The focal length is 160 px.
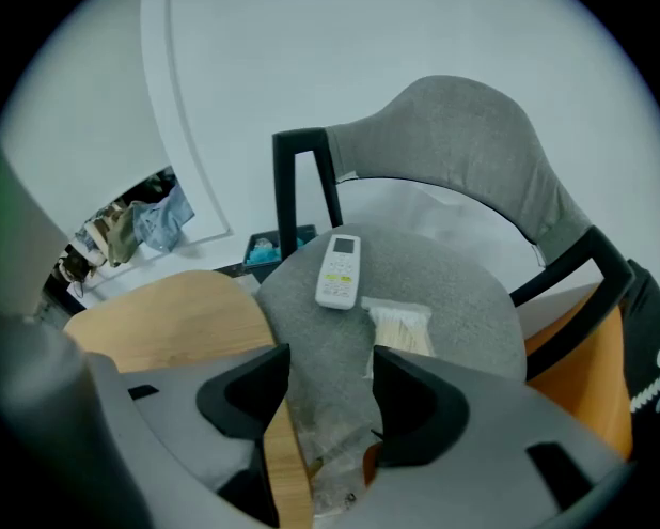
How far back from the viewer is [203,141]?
0.39 meters

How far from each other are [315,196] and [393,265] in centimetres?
51.0

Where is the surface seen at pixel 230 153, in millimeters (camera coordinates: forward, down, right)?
(446, -386, -348)

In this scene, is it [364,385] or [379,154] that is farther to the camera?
[379,154]

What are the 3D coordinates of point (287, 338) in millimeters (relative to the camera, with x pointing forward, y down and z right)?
(180, 88, -50)

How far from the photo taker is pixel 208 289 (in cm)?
22.8

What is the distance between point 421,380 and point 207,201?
0.76 metres

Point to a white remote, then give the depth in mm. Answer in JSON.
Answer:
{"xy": [338, 271], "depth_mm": 223}

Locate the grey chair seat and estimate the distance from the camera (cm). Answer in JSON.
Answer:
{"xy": [460, 299], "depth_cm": 20.7}

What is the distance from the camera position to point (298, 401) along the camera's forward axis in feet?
0.44

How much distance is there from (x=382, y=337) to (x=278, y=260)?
435 mm

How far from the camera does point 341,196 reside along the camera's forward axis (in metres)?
0.68

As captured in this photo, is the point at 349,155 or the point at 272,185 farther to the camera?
the point at 272,185

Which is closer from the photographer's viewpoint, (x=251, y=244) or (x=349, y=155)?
(x=349, y=155)

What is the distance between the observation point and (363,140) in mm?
285

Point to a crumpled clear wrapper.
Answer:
[327,481]

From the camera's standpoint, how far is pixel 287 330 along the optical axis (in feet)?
0.61

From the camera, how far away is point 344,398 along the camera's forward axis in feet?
0.45

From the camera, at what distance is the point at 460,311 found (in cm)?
19.3

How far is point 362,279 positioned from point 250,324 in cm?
17.0
